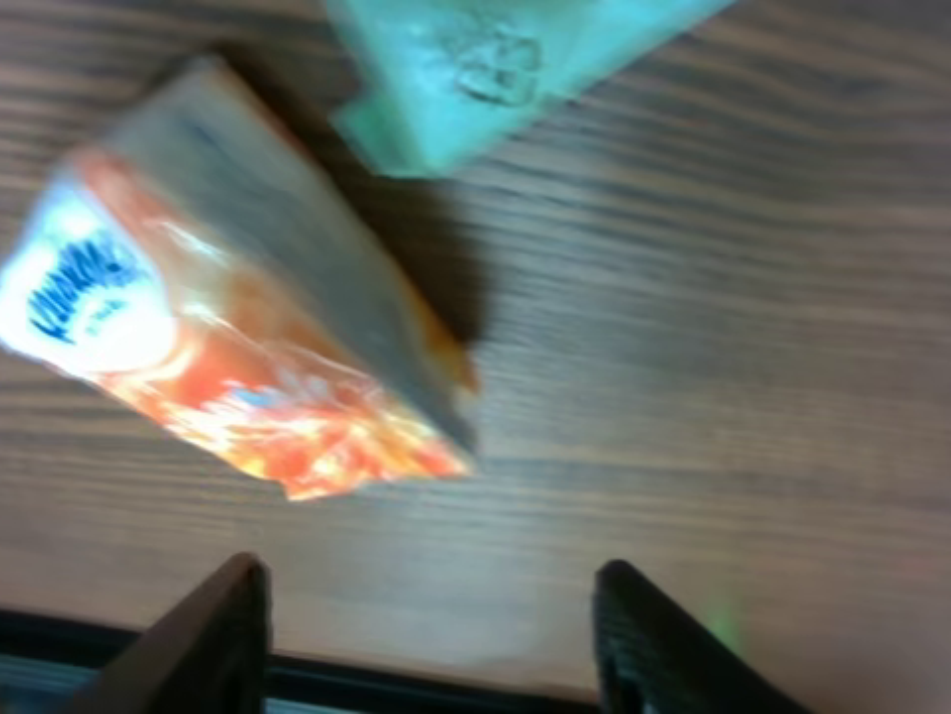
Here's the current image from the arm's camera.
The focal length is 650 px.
[request] fingers -> the orange packet at (197, 284): lateral, vertical, depth? Give it in inches. Leave out the unit. Use signs: + is right and down and forward.
[reply] [-1.4, -1.7, 0.5]
[request] fingers -> the teal packet at (474, 62): lateral, vertical, depth? Give it in inches. Leave out the unit. Use signs: + is right and down and forward.
[reply] [0.1, -2.8, 0.1]
